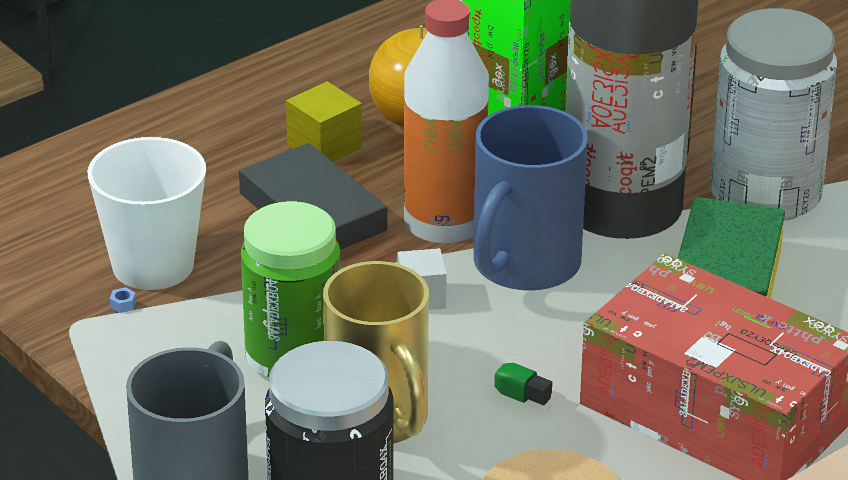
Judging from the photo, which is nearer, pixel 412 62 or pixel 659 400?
pixel 659 400

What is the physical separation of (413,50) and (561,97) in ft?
0.378

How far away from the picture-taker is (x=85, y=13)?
3517 millimetres

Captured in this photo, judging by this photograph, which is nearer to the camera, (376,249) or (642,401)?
(642,401)

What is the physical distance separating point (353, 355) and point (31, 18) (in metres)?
1.915

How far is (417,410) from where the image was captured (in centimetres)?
170.7

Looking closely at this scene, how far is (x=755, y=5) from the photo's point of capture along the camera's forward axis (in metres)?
2.214

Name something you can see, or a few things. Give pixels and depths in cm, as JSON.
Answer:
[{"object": "bottle", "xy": [443, 126], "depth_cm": 188.9}, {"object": "nut", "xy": [122, 300], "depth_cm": 187.3}]

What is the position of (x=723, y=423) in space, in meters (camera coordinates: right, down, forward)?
(0.189, 0.116, 1.723)

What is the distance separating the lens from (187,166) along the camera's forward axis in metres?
1.904

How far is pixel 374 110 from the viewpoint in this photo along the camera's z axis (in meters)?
2.086

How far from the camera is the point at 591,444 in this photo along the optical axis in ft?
5.795

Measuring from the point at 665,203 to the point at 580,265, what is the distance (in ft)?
0.257

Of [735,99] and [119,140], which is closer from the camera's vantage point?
[735,99]

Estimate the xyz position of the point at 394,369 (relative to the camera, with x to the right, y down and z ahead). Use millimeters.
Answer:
(-19, 82, 1730)

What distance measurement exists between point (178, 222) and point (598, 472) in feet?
1.134

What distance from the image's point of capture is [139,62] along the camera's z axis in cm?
342.3

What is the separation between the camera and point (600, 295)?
6.217ft
